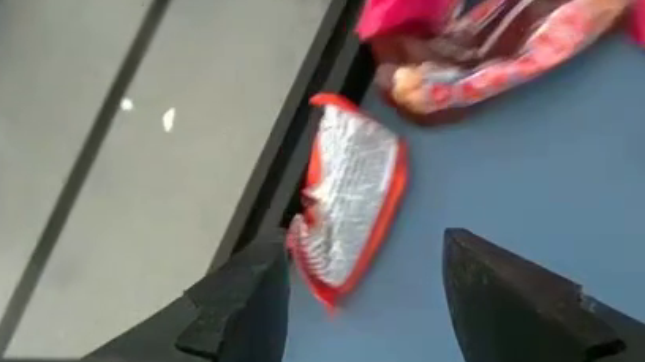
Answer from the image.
**Is the point at (x=247, y=60) or is the point at (x=419, y=43) the farther one from the camera?**
The point at (x=247, y=60)

**How far off is the candy at (x=345, y=196) from whoever took this picture (mm)?**
163 mm

**Camera-to-point at (x=35, y=150) range (mm)?**
1578 mm

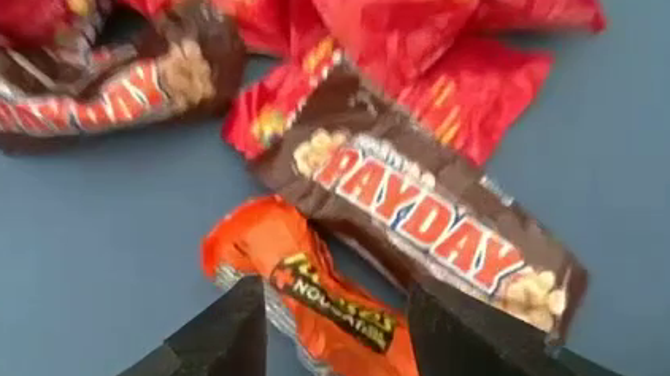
**Is the point at (x=2, y=292) or is the point at (x=581, y=75) the farther one from the camera?**
The point at (x=581, y=75)

**How far off is the point at (x=499, y=362) from whoever took this picture (mm)?**
69 mm

**Camera-to-orange wrapper at (x=321, y=322) range (mm)?**
118 mm

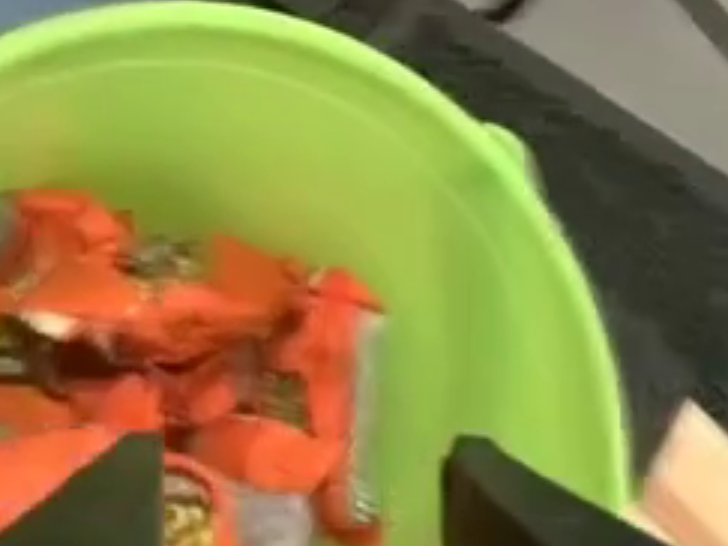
**Is the lime green basket at (x=157, y=55) or is the point at (x=202, y=469) the farther one from the camera?**
The point at (x=202, y=469)

**How far off is the point at (x=67, y=514) from whoever took this picture (mm)?**
77 mm

**Camera-to-point at (x=145, y=256) range (mm)?**
202 mm

